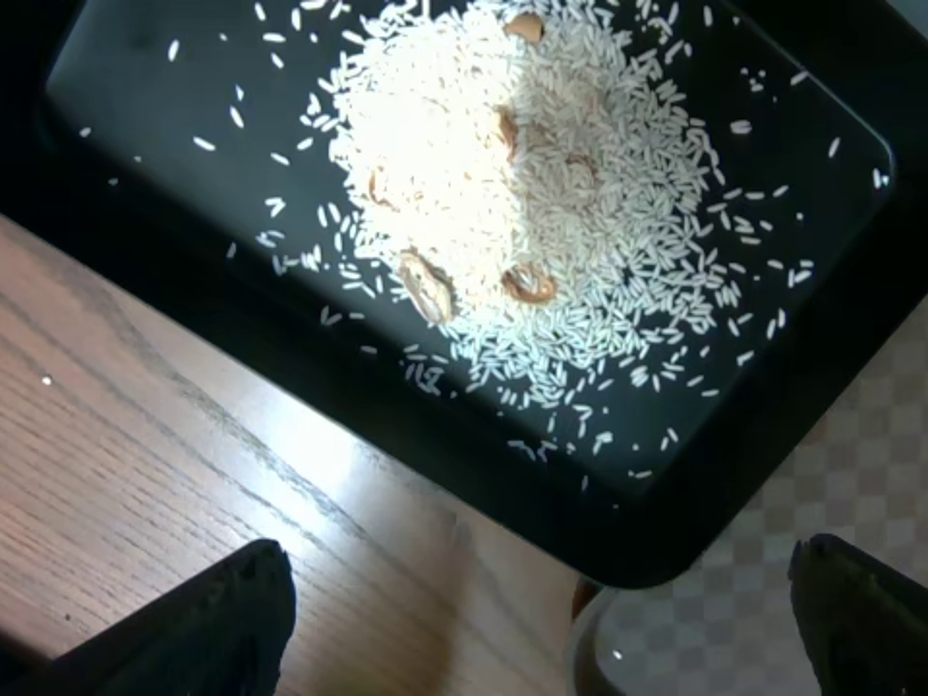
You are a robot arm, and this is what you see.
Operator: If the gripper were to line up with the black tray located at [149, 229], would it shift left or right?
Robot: left
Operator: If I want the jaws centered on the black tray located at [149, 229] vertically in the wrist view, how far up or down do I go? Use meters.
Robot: up by 0.017
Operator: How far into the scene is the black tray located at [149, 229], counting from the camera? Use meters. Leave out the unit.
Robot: 0.209
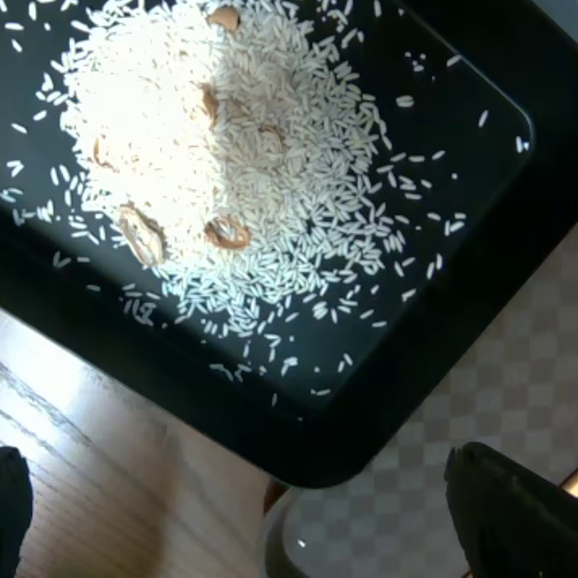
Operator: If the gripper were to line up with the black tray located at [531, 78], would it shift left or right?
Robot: right
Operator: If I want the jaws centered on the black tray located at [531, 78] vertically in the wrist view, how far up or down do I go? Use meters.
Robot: up by 0.056
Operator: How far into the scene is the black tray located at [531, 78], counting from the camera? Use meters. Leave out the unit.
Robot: 0.197
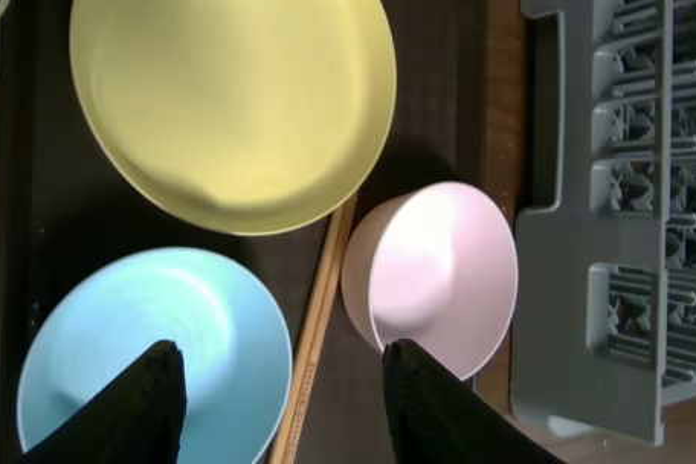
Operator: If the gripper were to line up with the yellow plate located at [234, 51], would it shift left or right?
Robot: left
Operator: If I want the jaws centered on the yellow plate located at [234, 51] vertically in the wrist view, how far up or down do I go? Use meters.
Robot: up by 0.020
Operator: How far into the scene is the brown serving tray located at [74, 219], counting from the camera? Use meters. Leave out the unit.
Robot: 0.240
